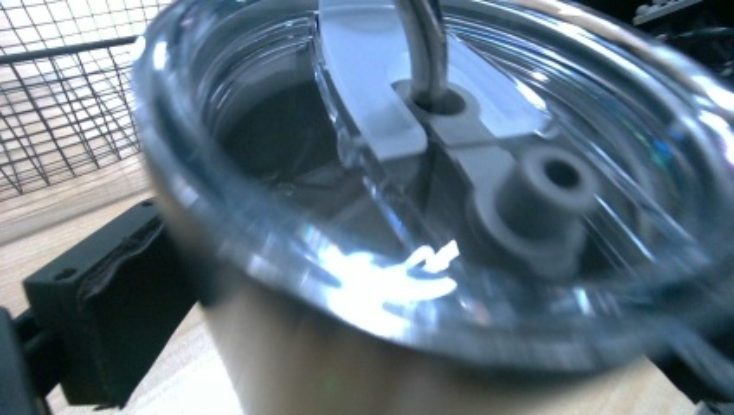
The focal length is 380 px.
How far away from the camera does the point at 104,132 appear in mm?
262

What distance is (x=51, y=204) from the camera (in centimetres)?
21.8

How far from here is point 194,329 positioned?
0.184 m

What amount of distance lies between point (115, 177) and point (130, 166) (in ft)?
0.039

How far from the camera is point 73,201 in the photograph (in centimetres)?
22.2

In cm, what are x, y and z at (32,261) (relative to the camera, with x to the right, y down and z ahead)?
(-17.5, 2.8, 19.4)

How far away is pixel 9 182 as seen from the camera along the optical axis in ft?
0.735

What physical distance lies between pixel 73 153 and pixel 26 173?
27 mm

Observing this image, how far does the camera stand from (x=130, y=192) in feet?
0.763

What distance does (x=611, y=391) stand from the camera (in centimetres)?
18.9

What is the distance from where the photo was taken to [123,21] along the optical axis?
1.190 feet

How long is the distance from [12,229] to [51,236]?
0.81 inches

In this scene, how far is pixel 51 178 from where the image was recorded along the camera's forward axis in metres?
0.230

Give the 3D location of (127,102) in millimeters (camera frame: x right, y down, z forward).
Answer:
(-185, -81, 287)

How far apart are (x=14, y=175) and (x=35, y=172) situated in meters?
0.010

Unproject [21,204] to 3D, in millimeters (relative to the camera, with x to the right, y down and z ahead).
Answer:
(-200, -2, 215)
